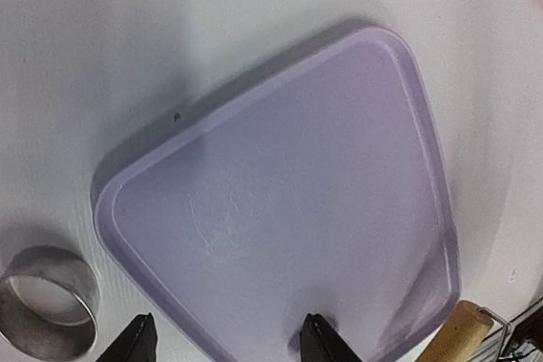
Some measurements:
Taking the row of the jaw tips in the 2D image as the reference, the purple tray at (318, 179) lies above it.
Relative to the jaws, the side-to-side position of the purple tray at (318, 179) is 5.3 centimeters to the right.
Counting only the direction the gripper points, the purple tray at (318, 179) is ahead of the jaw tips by 11.5 centimeters.
